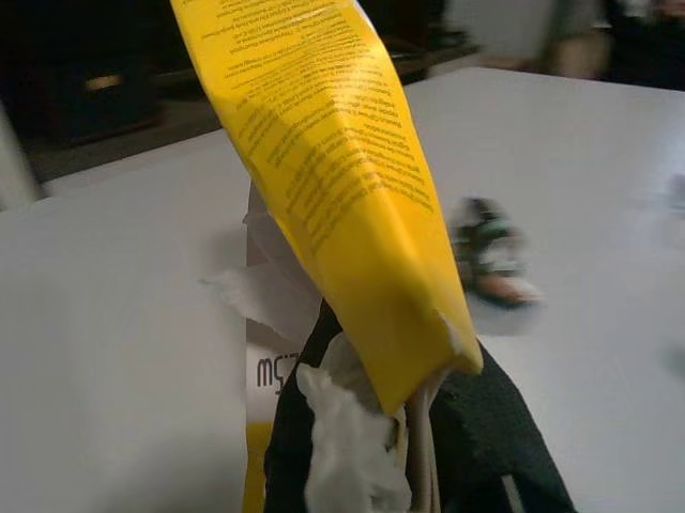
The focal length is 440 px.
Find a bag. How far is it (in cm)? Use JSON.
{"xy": [332, 183], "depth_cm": 7.1}
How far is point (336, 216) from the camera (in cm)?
6.8
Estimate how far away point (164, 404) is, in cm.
22.4
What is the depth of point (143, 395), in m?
0.229
